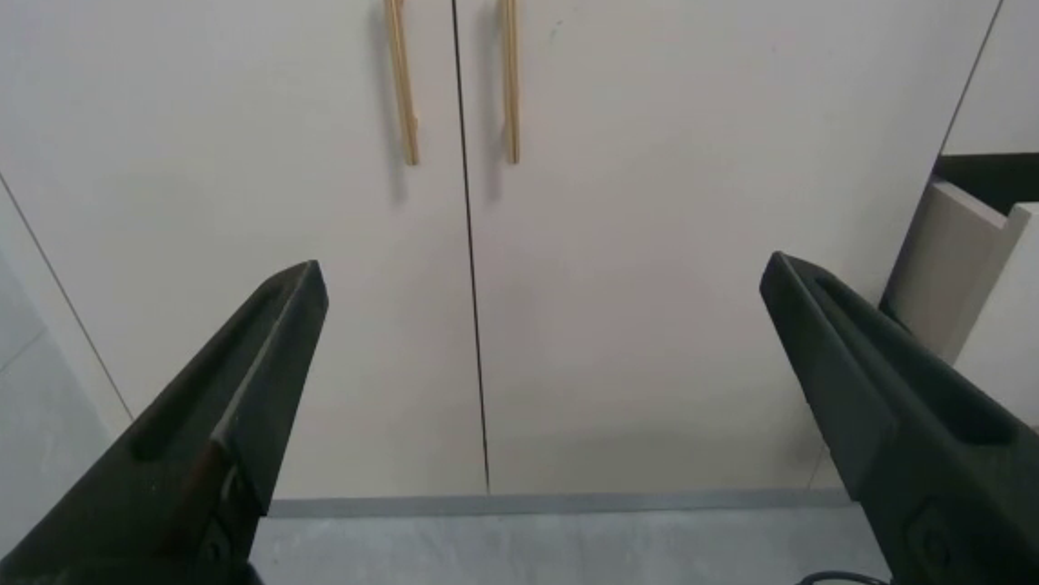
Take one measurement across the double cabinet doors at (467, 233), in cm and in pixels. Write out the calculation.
Actual span ≈ 75.0 cm
Edge pixels: (33, 233), (903, 233)
Apparent span = 903 − 33 = 870 px
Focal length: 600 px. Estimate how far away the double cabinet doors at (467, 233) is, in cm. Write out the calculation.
Depth = focal length × actual span ÷ apparent span = 600 × 75.0 ÷ 870 = 51.7 cm
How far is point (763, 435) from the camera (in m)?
0.65
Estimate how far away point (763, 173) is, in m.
0.48
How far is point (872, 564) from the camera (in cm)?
74.2
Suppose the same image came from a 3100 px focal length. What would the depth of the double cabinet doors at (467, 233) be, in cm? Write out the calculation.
Depth = focal length × actual span ÷ apparent span = 3100 × 75.0 ÷ 870 = 267.2 cm
